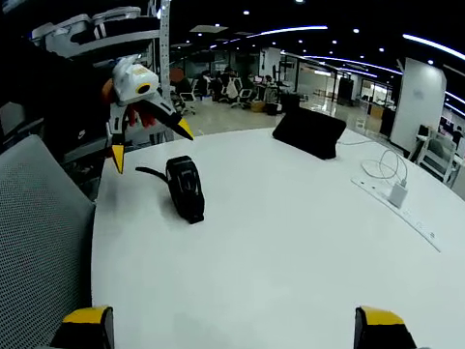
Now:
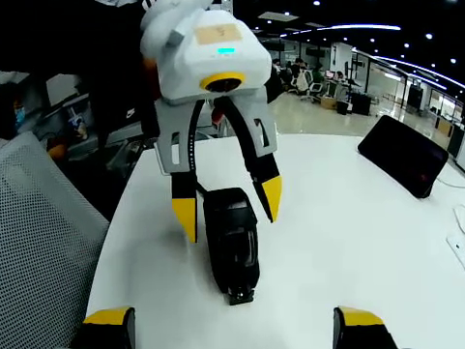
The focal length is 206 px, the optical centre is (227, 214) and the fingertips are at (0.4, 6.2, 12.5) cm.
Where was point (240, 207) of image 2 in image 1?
[187, 161]
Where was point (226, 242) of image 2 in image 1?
[182, 179]
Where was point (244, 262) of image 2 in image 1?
[194, 191]
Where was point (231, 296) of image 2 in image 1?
[189, 218]
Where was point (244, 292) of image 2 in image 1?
[197, 215]
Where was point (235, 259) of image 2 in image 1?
[188, 187]
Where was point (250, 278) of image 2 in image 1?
[200, 204]
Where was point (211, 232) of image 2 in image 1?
[174, 176]
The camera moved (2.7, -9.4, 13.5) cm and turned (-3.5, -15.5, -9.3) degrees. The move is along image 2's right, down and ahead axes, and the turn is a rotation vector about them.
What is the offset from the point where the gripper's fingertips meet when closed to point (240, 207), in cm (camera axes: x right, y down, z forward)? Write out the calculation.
Same point in image 1: (187, 161)
Lens distortion: small
Without the rotation = (187, 161) rotated by (3.5, 15.5, 9.3) degrees = (253, 147)
Shift in y = 147 - 207 = -60 px
Pixels from centre = 147 - 214 = -67 px
Depth = (focal length × move down - pixels from centre × move ahead) / shift = (206 × (-9.4) - (-67) × 13.5) / (-60) = (-1936.4 - (-904.5)) / (-60) = -1031.9 / (-60) = 17.2 cm
Right of the camera = (x - centre x) × depth / focal length = (240 - 227) × 17.2 / 206 = 1.1 cm
Down from the camera = (y - centre y) × depth / focal length = (207 - 214) × 17.2 / 206 = -0.6 cm
From the fingertips = (right, down, depth) - fingertips = (1.1, -0.6, 17.2) - (0.4, 6.2, 12.5) = (0.7, -6.8, 4.7) cm
If I closed now, would that point be between the fingertips? no
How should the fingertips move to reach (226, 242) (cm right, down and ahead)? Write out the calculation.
Same point in image 1: (182, 179)
Lens distortion: small
Without the rotation = (182, 179) rotated by (3.5, 15.5, 9.3) degrees = (245, 164)
Shift in y = 164 - 242 = -78 px
Pixels from centre = 164 - 214 = -50 px
Depth = (focal length × move down - pixels from centre × move ahead) / shift = (206 × (-9.4) - (-50) × 13.5) / (-78) = (-1936.4 - (-675)) / (-78) = -1261.4 / (-78) = 16.2 cm
Right of the camera = (x - centre x) × depth / focal length = (226 - 227) × 16.2 / 206 = -0.1 cm
Down from the camera = (y - centre y) × depth / focal length = (242 - 214) × 16.2 / 206 = 2.2 cm
From the fingertips = (right, down, depth) - fingertips = (-0.1, 2.2, 16.2) - (0.4, 6.2, 12.5) = (-0.5, -4.0, 3.7) cm
If I closed now, would that point be between the fingertips? no
